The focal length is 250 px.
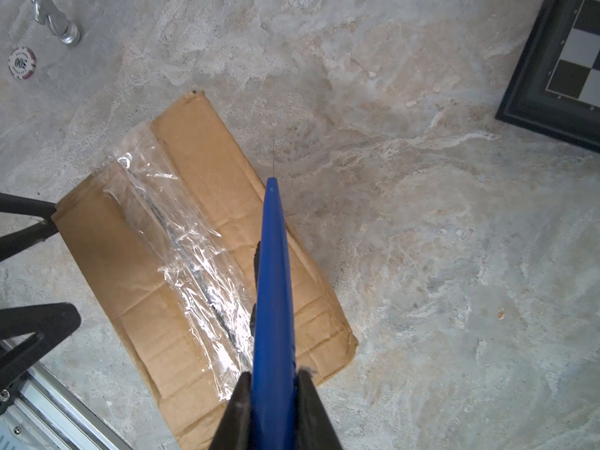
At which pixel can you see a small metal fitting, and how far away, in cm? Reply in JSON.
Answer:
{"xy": [58, 27], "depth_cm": 29.7}

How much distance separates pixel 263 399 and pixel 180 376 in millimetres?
108

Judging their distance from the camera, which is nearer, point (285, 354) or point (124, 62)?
point (285, 354)

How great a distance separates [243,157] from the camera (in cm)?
15.3

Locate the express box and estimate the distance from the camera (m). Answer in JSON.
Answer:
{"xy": [171, 249], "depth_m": 0.147}

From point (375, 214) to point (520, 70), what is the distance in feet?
0.65

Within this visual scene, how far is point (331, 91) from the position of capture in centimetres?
31.4

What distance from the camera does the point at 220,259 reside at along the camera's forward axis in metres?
0.15

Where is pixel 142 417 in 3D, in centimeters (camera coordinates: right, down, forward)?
(-20.6, 23.6, 29.3)

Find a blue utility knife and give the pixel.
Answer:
(272,280)

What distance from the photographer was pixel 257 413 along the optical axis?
65mm

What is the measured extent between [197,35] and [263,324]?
0.37 m

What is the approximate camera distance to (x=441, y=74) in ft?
1.03

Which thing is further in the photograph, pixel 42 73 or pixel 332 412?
pixel 42 73

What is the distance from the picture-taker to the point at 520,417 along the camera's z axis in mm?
294

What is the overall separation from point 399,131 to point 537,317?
23.8cm

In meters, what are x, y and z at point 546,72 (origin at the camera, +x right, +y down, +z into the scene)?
(0.222, -0.129, 0.275)

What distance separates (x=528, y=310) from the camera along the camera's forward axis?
0.30m

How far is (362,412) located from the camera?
11.56 inches

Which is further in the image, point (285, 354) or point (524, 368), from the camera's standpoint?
point (524, 368)
